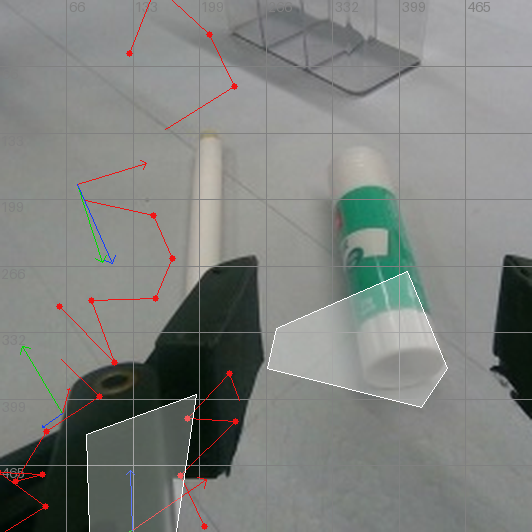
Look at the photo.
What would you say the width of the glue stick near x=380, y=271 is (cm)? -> Just about 2.3 centimeters.
